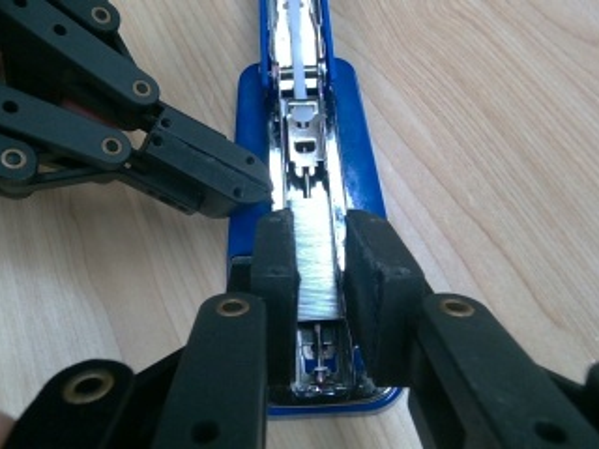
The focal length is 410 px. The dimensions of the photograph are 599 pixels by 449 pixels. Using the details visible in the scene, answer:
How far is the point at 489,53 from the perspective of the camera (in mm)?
181

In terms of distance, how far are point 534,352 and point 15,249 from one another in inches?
7.47

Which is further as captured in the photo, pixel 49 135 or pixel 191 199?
pixel 191 199

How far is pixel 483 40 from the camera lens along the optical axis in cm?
18.4

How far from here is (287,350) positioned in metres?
0.074

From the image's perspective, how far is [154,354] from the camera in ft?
0.450

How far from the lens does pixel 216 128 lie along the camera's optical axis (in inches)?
6.65

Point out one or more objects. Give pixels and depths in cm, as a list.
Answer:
- silver staple strip (321,260): 10.1 cm

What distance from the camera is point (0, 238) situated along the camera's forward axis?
0.153 m

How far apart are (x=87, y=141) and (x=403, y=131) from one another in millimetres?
118

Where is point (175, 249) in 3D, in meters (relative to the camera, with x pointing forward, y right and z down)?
(0.150, -0.047, 0.009)

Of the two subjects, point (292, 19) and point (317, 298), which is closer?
point (317, 298)

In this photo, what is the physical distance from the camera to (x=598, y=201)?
0.156 metres

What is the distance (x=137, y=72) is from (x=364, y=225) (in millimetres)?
75

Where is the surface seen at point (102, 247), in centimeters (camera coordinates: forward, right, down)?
(15.1, -7.5, 0.9)

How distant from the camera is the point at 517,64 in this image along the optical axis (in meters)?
0.179

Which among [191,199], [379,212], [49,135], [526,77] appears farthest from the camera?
[526,77]

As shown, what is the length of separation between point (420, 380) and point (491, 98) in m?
0.143
